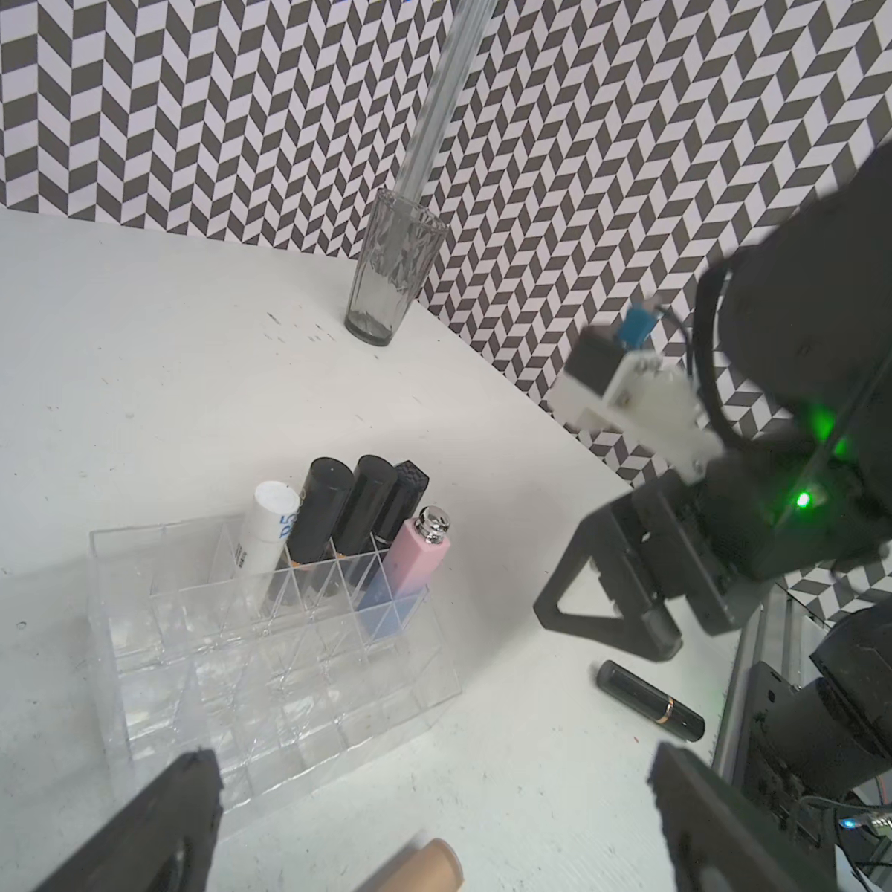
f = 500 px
Q: For the next grasp on the organizer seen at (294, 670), shift left or shift right?
[A] left [B] right
A: [A]
Q: The organizer — how far ahead of the fingertips along the approach axis?
[A] 8.7 inches [B] 1.8 inches [C] 3.1 inches [D] 5.2 inches
A: [D]
